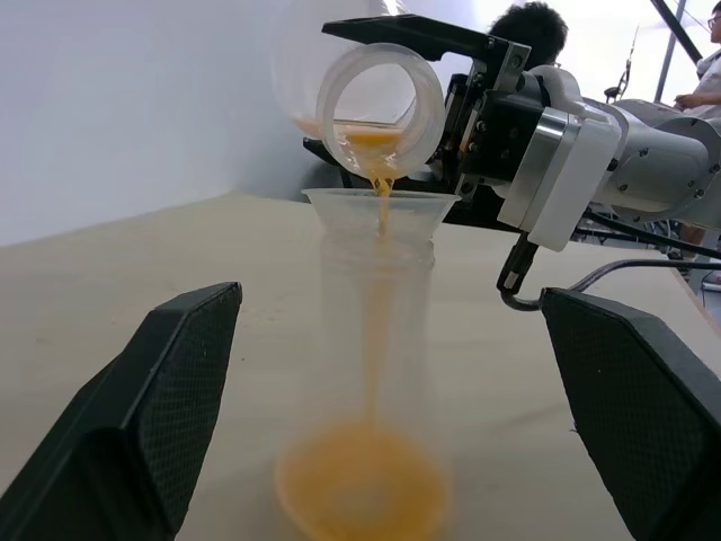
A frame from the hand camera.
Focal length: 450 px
Could you check if the spot at pixel (504, 214) is closer to the camera than 30 cm? True or false? True.
Tell me the depth offset from the spot at pixel (666, 506) to the spot at pixel (557, 85). (Unit: cm) 12.9 cm.
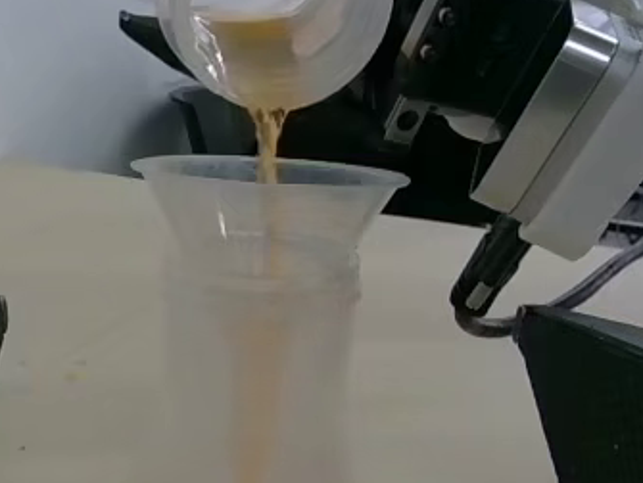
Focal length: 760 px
Could you check if the spot at pixel (561, 407) is closer to the camera than 4 cm? True or false? False.
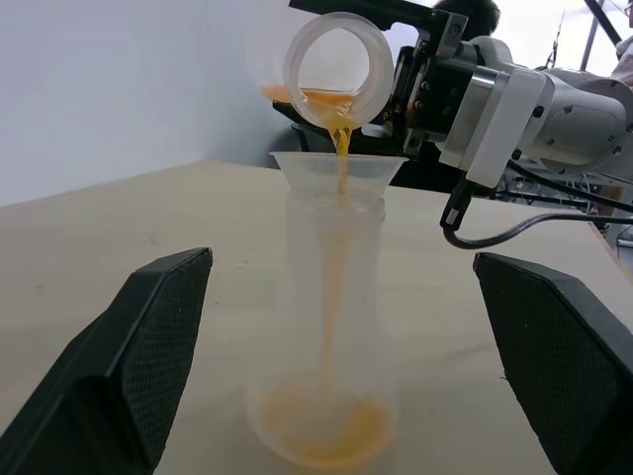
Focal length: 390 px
Could you check if the spot at pixel (585, 112) is closer to the camera than 30 cm? True or false? True.
